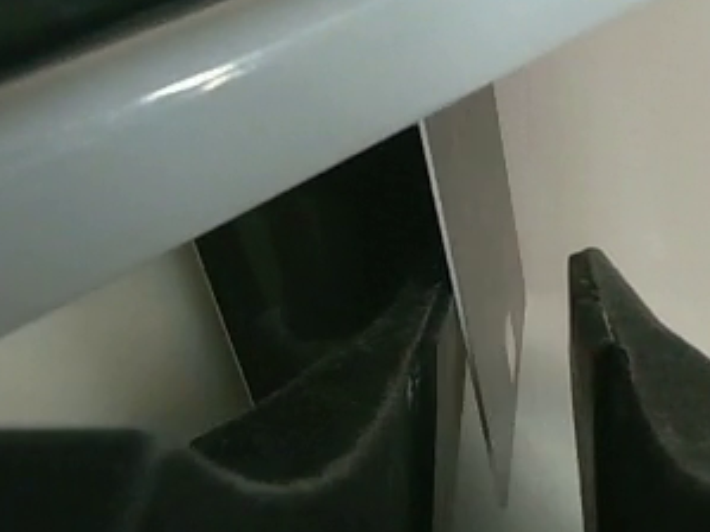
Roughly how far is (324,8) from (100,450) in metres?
0.026

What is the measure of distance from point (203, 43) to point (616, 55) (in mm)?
85

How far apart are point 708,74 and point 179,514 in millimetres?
90

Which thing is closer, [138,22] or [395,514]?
[138,22]

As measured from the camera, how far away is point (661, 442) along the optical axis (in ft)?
0.237

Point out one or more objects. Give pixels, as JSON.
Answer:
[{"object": "upright credit card", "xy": [490, 345]}]

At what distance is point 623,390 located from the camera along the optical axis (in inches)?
3.55

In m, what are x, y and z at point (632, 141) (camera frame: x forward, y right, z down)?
(0.127, 0.039, -0.017)

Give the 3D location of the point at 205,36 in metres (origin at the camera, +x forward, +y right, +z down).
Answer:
(0.050, -0.008, -0.012)

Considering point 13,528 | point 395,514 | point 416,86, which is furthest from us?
point 395,514

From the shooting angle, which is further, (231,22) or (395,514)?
(395,514)

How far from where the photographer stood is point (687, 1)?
0.106 meters

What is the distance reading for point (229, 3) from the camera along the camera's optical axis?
51 mm

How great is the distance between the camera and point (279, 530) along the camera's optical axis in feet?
0.166

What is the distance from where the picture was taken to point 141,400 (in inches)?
5.67

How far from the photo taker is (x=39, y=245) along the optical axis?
5.0cm

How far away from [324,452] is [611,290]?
58 millimetres

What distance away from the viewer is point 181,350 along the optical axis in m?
0.144
